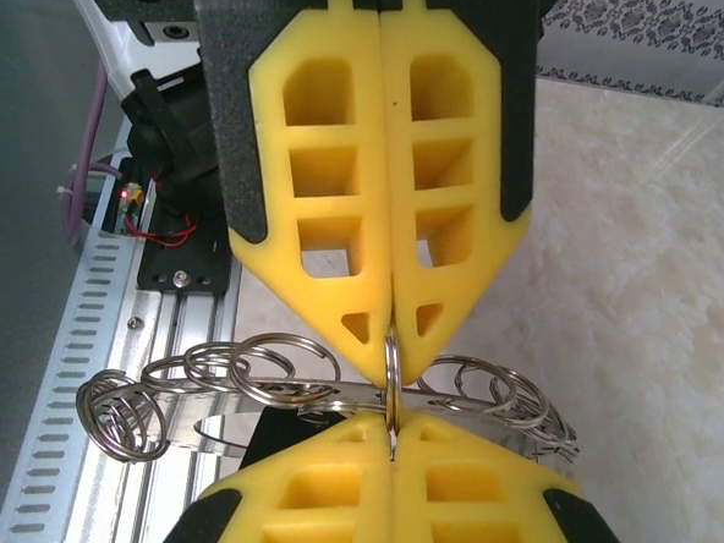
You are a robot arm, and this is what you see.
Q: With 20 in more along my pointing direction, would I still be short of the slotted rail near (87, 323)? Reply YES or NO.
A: NO
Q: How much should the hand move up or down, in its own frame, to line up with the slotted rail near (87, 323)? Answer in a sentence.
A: In the gripper's own frame, the vertical correction needed to align with the slotted rail near (87, 323) is 5.4 in down.
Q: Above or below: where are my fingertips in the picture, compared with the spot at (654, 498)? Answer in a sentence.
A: In the picture, the fingertips are above the spot at (654, 498).
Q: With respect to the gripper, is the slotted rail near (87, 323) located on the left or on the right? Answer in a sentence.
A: The side of the gripper that the slotted rail near (87, 323) is on is the left.
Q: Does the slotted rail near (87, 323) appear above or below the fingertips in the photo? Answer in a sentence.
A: In the photo, the slotted rail near (87, 323) is above the fingertips.
